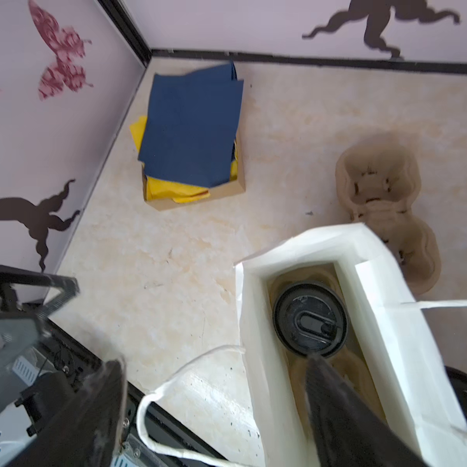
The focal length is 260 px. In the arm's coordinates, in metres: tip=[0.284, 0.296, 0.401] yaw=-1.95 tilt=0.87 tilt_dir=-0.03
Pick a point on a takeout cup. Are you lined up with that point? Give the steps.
Takeout cup: at (310, 323)
Going straight down, the gripper lands at: (287, 333)
Error right in the picture ≈ 0.027 m
Error up in the picture ≈ 0.010 m
Picture right, in the arm's axes = (cos(yaw), sin(yaw)) = (cos(-1.95), sin(-1.95)) = (-0.370, -0.929)
Picture up, in the arm's axes = (-sin(yaw), cos(yaw)) = (0.929, -0.370)
Move = error right * picture right + error up * picture up = 0.027 * (-0.370, -0.929) + 0.010 * (0.929, -0.370) = (-0.001, -0.029) m
Goal = tip + move = (0.284, 0.296) + (-0.001, -0.029) = (0.283, 0.267) m
Length of the move = sqrt((-0.001)^2 + (-0.029)^2) = 0.029 m
Lined up (within 0.02 m)? 0.029 >= 0.02, so no
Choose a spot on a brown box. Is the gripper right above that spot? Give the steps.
Brown box: at (229, 188)
Going straight down, the gripper lands at: (287, 333)
Error right in the picture ≈ -0.096 m
Error up in the picture ≈ 0.240 m
Picture right, in the arm's axes = (cos(yaw), sin(yaw)) = (cos(-1.95), sin(-1.95)) = (-0.370, -0.929)
Picture up, in the arm's axes = (-sin(yaw), cos(yaw)) = (0.929, -0.370)
Move = error right * picture right + error up * picture up = -0.096 * (-0.370, -0.929) + 0.240 * (0.929, -0.370) = (0.258, 0.000) m
Goal = tip + move = (0.284, 0.296) + (0.258, 0.000) = (0.542, 0.296) m
Length of the move = sqrt(0.258^2 + 0.000^2) = 0.258 m
Lined up (within 0.02 m)? 0.258 >= 0.02, so no
